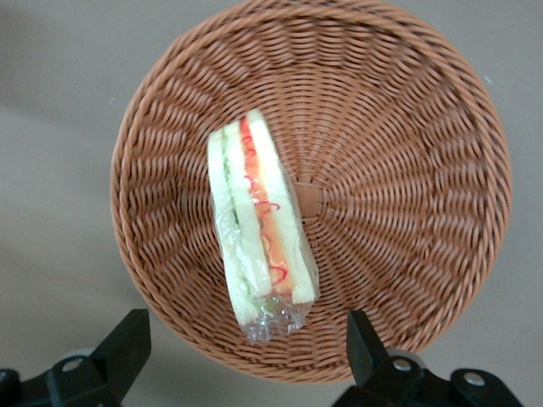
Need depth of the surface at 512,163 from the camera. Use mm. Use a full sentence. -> The surface at 512,163 is at a depth of 287 millimetres.
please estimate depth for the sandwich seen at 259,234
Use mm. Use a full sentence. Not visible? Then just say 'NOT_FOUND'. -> As far as I can tell, the sandwich seen at 259,234 is 200 millimetres from the camera.
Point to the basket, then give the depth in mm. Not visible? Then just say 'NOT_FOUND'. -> 412,169, 277 millimetres
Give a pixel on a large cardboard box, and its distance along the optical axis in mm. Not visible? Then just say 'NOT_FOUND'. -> NOT_FOUND
